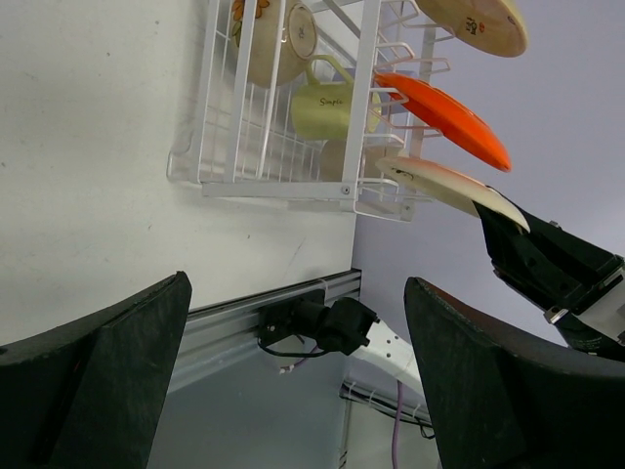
gripper tip distance to the yellow-green cup at pixel <319, 105>: 42.9 cm.
the rack at pixel <246, 151> forward distance from tips along the approach axis: 36.4 cm.
sideways move to the rack at pixel <246, 151>: 9.2 cm to the left.
side shift to align with the orange plate at pixel <428, 103>: 9.8 cm to the right.
depth at the orange plate at pixel <428, 103>: 30.9 cm.
